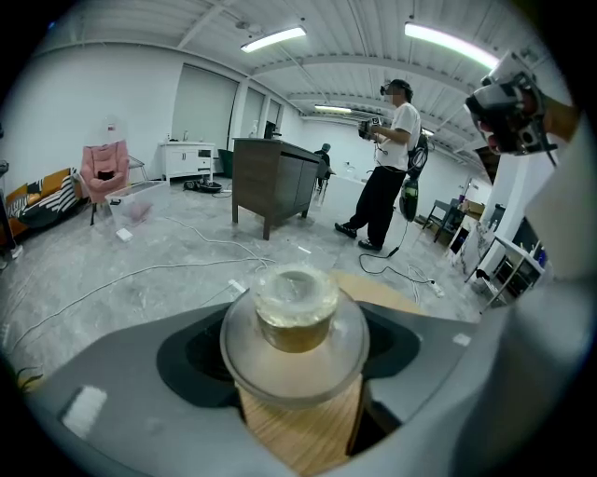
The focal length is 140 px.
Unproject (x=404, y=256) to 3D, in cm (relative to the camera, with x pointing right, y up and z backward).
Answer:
(130.7, -22.4, -145.9)

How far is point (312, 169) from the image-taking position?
1.38 m

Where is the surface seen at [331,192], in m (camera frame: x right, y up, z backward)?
(0.630, 0.828, -2.424)

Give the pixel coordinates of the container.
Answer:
(296,316)

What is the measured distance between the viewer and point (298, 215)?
1.83 metres

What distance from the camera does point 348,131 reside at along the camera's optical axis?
4.39 m

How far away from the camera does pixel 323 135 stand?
16.143 ft

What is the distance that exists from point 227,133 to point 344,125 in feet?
13.77

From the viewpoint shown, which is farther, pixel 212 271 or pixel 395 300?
pixel 212 271

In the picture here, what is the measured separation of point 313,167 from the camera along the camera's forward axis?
137.3cm

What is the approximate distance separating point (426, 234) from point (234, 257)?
4.10m

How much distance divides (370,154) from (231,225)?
212.87 inches

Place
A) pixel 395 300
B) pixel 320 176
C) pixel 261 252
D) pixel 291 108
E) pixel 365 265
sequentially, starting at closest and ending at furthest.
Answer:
pixel 395 300, pixel 261 252, pixel 365 265, pixel 320 176, pixel 291 108

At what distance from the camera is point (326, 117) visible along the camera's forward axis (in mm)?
4311

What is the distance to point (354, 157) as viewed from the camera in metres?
4.71

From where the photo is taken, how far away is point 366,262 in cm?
120.3

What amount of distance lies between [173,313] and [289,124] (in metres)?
6.22

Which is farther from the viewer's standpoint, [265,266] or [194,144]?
[194,144]
